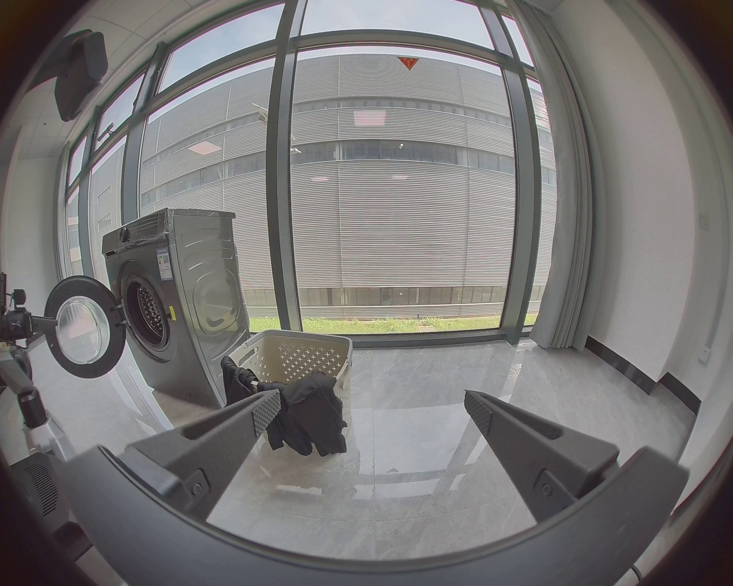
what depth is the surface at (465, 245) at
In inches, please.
Around 44.4 in.

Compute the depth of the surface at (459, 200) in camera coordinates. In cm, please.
Around 104.8 cm.

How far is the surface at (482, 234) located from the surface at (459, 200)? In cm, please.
Around 25.9 cm.

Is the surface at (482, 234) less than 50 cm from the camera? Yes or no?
No.

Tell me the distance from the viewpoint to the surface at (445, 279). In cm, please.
Around 119.4 cm.

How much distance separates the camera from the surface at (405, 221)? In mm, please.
Around 1086 mm.

